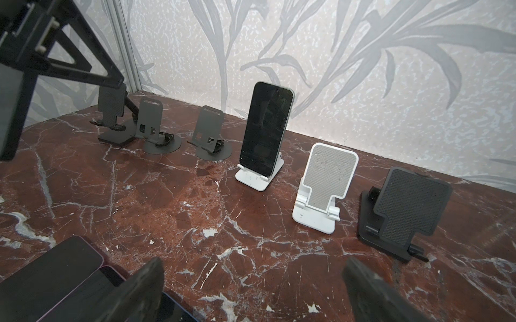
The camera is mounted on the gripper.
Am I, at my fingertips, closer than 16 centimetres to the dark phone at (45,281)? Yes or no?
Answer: No
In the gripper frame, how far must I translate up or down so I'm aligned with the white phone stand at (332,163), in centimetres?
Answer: It's 3.5 centimetres down.
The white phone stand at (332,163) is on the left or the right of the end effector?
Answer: Right, as far as I can tell.
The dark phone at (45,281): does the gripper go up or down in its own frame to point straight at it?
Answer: Go down.
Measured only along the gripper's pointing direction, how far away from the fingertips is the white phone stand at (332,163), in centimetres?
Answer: About 17.9 centimetres along the axis.
